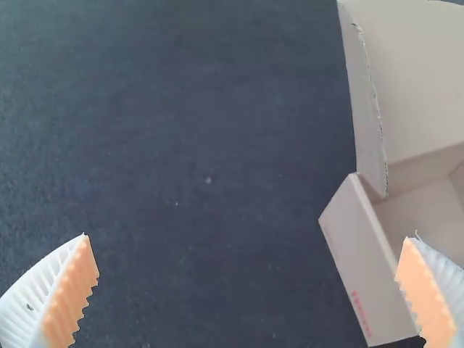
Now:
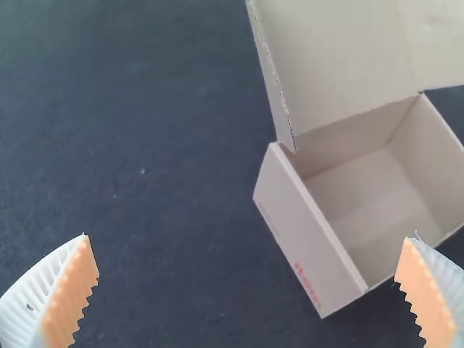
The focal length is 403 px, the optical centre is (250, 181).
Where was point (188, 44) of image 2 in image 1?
[262, 49]
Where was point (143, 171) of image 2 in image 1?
[208, 180]
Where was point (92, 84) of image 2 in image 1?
[158, 80]
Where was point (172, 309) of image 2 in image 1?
[224, 325]
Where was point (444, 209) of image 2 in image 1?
out of view
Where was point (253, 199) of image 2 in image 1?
[318, 221]
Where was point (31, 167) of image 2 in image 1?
[86, 161]
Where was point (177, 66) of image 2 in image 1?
[250, 71]
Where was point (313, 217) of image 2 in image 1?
[381, 254]
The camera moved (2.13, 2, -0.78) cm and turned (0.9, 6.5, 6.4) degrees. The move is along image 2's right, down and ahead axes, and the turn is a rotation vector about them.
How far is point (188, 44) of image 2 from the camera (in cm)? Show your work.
Match in image 1: (262, 49)
Lens distortion: too large to triangulate
Depth ≈ 45.1 cm
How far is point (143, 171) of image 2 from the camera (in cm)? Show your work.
Match in image 1: (208, 180)
Lens distortion: small
With the camera's turn undone = (208, 180) rotated by (-0.9, -6.5, -6.4) degrees = (162, 194)
Shift in y = 194 - 171 = 23 px
Pixels from centre = 194 - 181 = 13 px
Depth = (focal length · move down - pixels from centre · move ahead) / shift = (403 · 2 - 13 · (-0.78)) / 23 = (806 - (-10.14)) / 23 = 816.14 / 23 = 35.5 cm
